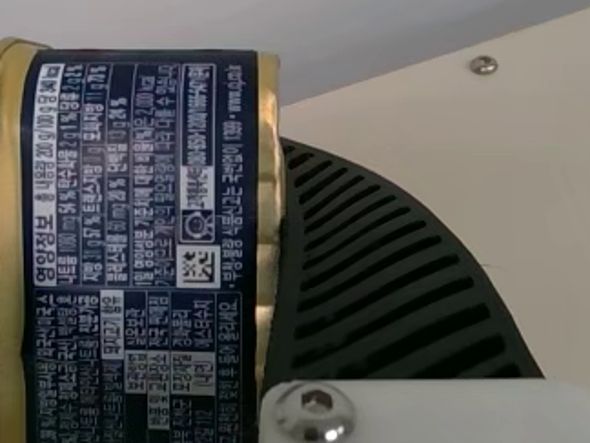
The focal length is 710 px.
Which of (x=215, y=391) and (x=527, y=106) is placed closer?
(x=215, y=391)

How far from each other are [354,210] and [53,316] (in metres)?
0.048

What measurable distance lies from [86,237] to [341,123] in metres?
0.263

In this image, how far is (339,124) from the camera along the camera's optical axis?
1.167 feet

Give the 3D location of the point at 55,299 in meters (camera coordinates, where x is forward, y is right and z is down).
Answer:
(0.104, -0.036, 0.012)

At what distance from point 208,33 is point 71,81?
11.51 inches

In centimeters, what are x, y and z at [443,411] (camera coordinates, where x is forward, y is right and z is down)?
(7.1, 1.3, 1.7)

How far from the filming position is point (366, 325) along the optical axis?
8.8 centimetres

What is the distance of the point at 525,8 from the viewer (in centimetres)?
45.1

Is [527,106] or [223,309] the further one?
[527,106]

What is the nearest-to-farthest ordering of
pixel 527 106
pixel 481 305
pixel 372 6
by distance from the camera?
pixel 481 305 < pixel 527 106 < pixel 372 6

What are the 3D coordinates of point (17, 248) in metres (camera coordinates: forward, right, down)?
(0.102, -0.041, 0.004)

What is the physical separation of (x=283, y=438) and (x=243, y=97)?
0.054m

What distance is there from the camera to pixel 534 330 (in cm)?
28.1

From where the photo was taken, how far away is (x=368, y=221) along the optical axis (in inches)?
4.26

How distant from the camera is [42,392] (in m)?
0.106

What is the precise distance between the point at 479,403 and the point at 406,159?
0.891 ft

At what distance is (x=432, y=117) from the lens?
35.4 centimetres

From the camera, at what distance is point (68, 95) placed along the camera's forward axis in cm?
10.1

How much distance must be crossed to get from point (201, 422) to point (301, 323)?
0.100ft

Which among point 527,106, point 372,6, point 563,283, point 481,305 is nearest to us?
point 481,305

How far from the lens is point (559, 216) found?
0.311m
